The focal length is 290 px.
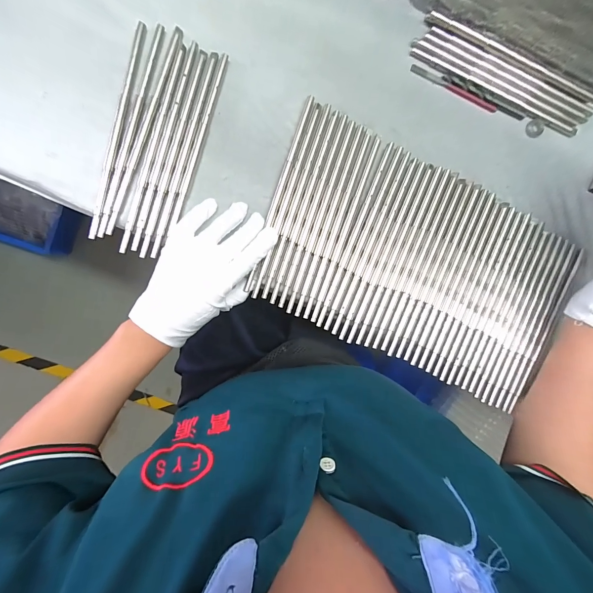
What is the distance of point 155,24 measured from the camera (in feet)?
0.964

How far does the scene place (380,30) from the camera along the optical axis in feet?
1.057

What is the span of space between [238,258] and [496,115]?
334mm

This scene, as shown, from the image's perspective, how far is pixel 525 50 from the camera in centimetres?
33.8

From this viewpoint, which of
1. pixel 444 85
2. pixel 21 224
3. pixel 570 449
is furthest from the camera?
pixel 21 224

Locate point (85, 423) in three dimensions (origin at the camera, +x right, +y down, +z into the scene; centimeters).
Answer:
(-19.9, 12.0, 26.8)

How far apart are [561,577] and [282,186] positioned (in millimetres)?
345

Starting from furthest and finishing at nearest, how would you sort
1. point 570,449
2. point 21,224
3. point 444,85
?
point 21,224
point 444,85
point 570,449

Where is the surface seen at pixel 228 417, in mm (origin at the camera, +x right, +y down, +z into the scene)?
(-52, 93, 219)

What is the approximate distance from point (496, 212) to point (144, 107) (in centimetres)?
39.1

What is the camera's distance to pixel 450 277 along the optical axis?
33.9 cm

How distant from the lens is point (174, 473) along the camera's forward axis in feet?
0.629

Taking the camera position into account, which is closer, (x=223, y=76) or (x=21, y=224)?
(x=223, y=76)

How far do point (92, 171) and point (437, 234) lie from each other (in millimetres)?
365

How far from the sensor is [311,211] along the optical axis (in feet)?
1.043

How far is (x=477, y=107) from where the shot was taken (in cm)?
34.4

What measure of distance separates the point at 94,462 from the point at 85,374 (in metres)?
0.096

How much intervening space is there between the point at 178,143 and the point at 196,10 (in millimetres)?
130

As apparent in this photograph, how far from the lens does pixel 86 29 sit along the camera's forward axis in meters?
0.285

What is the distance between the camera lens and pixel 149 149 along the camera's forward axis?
0.961 feet

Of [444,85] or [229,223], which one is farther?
[444,85]

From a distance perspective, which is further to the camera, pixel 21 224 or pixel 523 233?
pixel 21 224

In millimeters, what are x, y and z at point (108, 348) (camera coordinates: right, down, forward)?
(-179, 49, 274)
